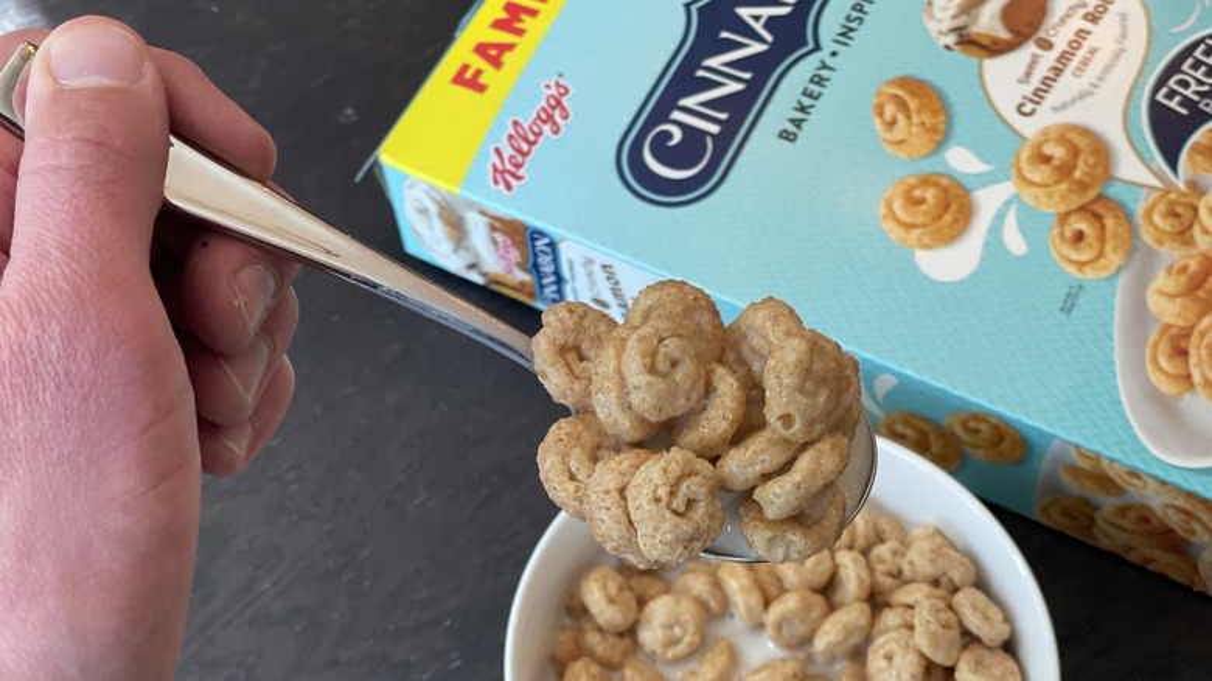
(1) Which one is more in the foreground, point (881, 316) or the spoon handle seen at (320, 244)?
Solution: I'd say the spoon handle seen at (320, 244).
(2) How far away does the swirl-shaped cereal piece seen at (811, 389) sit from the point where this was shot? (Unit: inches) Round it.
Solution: 13 in.
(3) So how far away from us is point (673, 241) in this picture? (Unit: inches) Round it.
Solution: I'd estimate 17 in.
